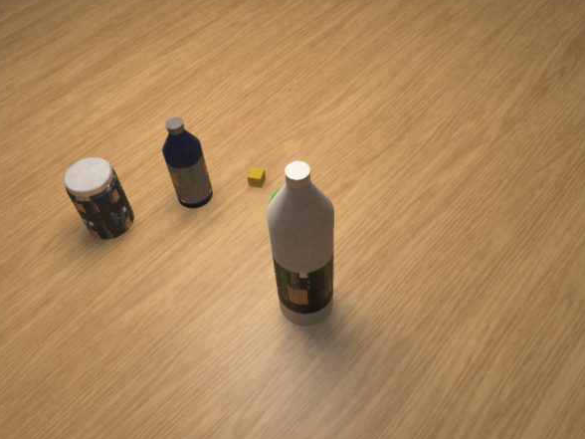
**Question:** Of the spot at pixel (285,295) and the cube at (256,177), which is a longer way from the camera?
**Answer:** cube at (256,177)

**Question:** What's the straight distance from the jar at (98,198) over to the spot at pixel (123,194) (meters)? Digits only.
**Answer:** 0.065

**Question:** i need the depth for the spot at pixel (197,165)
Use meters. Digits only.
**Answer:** 0.951

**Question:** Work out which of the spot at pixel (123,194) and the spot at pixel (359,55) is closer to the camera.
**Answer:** spot at pixel (123,194)

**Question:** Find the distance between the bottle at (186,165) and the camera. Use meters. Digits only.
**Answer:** 0.936

